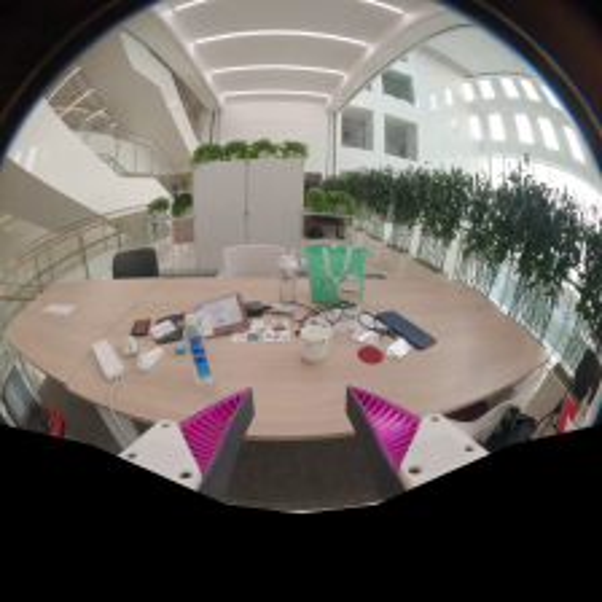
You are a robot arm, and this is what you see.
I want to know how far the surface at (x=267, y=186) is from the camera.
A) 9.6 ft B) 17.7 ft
A) 9.6 ft
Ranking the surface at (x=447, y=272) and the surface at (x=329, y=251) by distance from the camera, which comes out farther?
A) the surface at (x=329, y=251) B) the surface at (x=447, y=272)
B) the surface at (x=447, y=272)
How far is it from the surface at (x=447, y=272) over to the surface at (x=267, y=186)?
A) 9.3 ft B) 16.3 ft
A) 9.3 ft
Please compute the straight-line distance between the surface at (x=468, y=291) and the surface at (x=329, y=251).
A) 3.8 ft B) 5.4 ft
A) 3.8 ft
